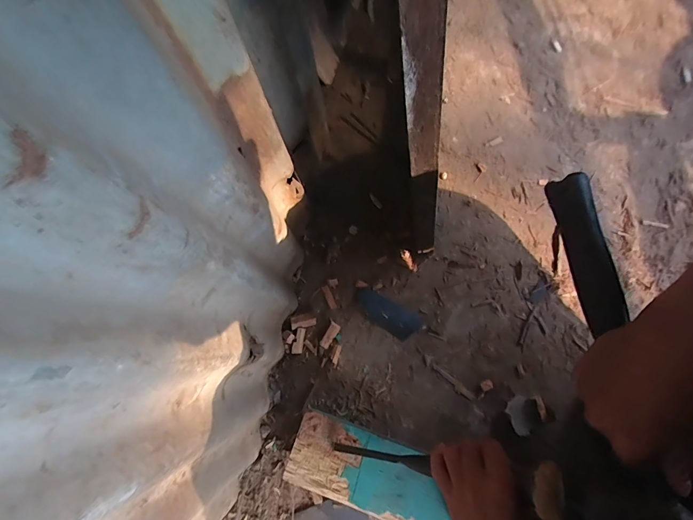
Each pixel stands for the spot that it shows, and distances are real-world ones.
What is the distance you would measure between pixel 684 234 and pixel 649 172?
12.9cm

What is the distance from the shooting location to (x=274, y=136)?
386 mm

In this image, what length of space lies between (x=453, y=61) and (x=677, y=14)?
0.475 m

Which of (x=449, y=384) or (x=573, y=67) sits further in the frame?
(x=573, y=67)

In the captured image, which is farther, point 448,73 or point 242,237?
point 448,73

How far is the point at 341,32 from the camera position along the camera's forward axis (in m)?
0.765

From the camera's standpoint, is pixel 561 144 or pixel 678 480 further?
pixel 561 144

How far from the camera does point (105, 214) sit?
0.170 meters

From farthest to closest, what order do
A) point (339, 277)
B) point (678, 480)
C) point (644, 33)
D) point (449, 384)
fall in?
point (644, 33) > point (339, 277) > point (449, 384) > point (678, 480)

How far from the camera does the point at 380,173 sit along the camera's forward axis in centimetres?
69.5

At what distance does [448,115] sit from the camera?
712 millimetres

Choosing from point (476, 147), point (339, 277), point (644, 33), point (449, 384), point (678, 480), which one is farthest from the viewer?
point (644, 33)

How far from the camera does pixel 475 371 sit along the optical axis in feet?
1.895

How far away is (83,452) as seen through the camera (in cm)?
19.4

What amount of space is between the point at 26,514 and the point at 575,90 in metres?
0.949

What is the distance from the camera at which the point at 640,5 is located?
78.4 centimetres

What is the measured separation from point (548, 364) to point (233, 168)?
1.820 feet

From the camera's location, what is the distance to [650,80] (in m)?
0.749

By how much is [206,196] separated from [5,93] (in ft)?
0.551

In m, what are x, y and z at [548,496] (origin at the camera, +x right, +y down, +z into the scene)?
(0.180, 0.210, 0.327)

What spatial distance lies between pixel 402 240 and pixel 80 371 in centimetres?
54.2

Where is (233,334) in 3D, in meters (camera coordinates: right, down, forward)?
(-0.113, 0.074, 0.367)

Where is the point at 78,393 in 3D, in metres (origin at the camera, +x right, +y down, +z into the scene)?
(-0.124, 0.062, 0.170)
